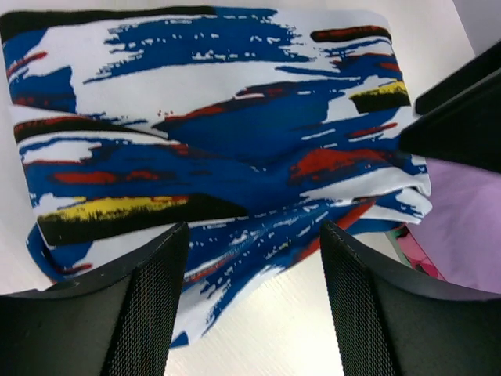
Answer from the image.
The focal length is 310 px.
I need the distance from the fingertips to the lilac garment at 459,234. Measure in cm. Digits only. 26.0
Find the depth of the fabric at 246,124. Measure in cm. Digits only. 24.2
How far does the fabric at 246,124 sit to either side of the jaws in cm? Digits only. Use signs: + is left. +0.5
